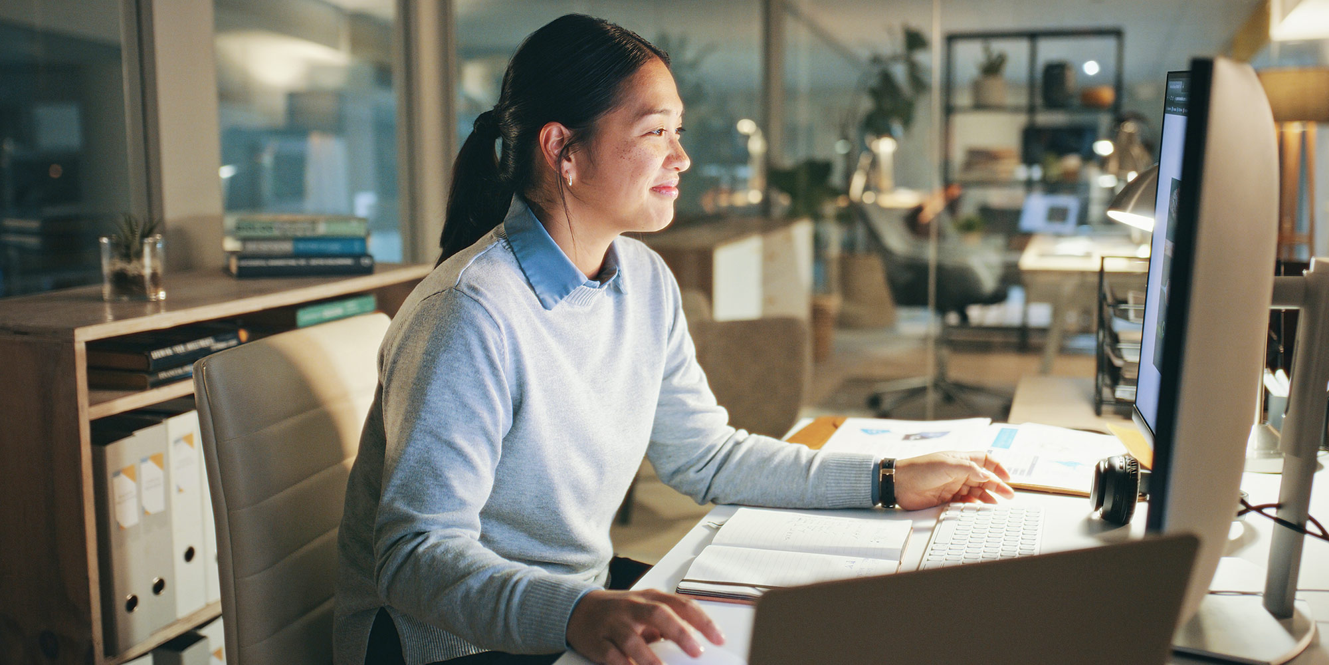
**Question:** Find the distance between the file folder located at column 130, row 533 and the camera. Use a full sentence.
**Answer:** The depth of the file folder located at column 130, row 533 is 1.883 metres.

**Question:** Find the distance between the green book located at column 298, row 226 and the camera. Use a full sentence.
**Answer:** The depth of the green book located at column 298, row 226 is 2.360 metres.

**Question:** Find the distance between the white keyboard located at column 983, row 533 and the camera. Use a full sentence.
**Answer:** The depth of the white keyboard located at column 983, row 533 is 1.411 metres.

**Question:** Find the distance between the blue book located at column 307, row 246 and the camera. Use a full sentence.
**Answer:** The depth of the blue book located at column 307, row 246 is 2.368 metres.

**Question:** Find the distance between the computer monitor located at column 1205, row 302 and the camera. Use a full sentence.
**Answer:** The depth of the computer monitor located at column 1205, row 302 is 0.994 metres.

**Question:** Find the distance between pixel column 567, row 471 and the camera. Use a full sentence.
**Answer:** The depth of pixel column 567, row 471 is 1.453 metres.

